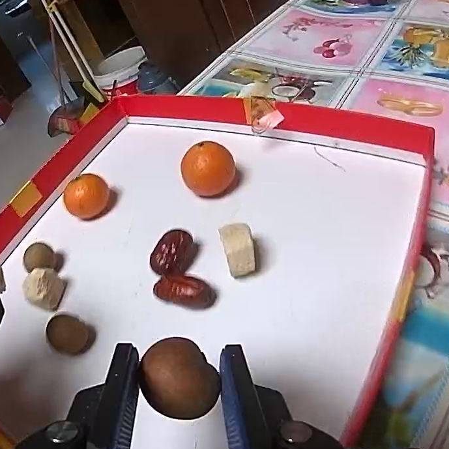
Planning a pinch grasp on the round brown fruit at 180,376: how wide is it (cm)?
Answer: Roughly 2.2 centimeters.
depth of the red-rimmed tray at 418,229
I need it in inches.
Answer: Roughly 6.6 inches.
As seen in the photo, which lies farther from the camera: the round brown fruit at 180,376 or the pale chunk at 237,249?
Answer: The pale chunk.
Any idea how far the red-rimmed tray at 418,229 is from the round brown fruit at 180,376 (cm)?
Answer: Roughly 13.5 centimeters.
